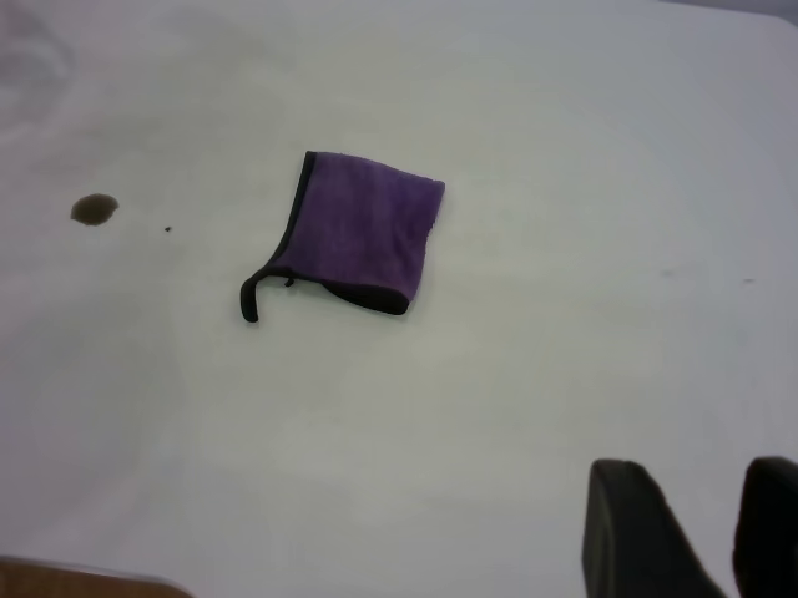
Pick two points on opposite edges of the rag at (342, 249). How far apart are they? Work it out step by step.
Actual span: about 10.8 cm
Edges: (284, 234), (422, 271)
Span in the image = sqrt((422 - 284)^2 + (271 - 234)^2) = 143 px
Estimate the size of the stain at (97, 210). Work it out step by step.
Actual span: about 3.0 cm
Edges: (77, 201), (111, 216)
Span in the image = sqrt((111 - 77)^2 + (216 - 201)^2) = 37 px
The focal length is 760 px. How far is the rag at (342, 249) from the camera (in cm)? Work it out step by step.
Depth = focal length * actual span / span in the image = 760 * 10.8 / 143 = 57.4 cm
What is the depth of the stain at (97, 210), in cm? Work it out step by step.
Depth = focal length * actual span / span in the image = 760 * 3.0 / 37 = 61.6 cm
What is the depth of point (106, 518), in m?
0.462
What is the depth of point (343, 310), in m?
0.542
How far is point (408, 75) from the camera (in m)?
0.667
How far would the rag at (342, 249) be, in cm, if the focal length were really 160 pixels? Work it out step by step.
Depth = focal length * actual span / span in the image = 160 * 10.8 / 143 = 12.1 cm
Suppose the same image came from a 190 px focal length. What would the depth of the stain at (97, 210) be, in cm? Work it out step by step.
Depth = focal length * actual span / span in the image = 190 * 3.0 / 37 = 15.4 cm
